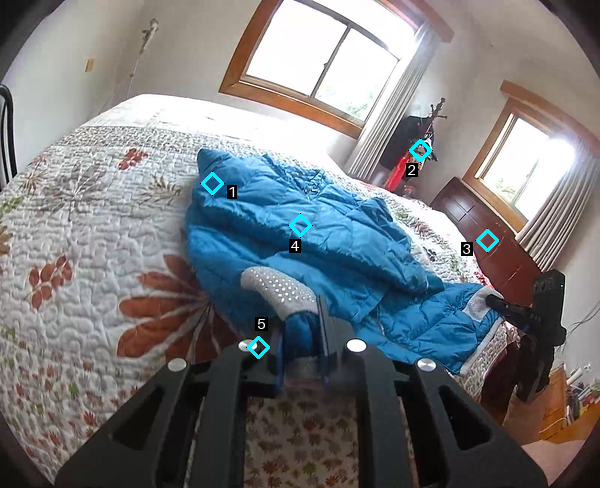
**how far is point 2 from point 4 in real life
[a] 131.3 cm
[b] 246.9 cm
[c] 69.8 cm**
b

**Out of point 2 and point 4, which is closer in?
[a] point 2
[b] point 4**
b

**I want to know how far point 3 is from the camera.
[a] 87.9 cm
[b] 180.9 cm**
b

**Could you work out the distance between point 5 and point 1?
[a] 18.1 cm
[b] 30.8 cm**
b

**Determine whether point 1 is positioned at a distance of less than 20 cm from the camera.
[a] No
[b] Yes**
a

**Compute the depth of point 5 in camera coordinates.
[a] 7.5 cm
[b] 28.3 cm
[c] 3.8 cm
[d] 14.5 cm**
a

